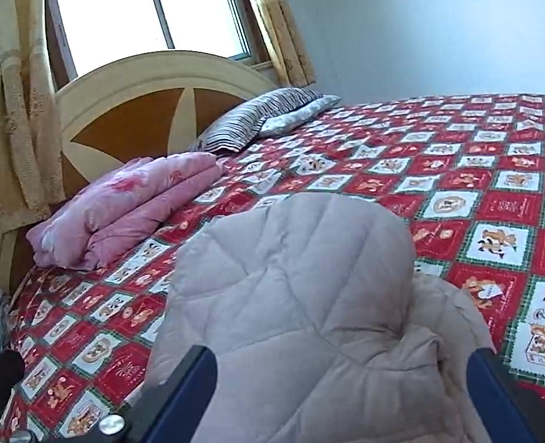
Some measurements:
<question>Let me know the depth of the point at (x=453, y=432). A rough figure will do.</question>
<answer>About 139 mm.</answer>
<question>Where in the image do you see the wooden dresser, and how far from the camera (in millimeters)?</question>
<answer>I'd need a view that shows the wooden dresser, and this one doesn't.</answer>
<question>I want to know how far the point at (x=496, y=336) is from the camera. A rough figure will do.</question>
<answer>It's 273 mm away.</answer>
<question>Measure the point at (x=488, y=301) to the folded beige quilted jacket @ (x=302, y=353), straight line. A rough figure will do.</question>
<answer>I get 238 mm.</answer>
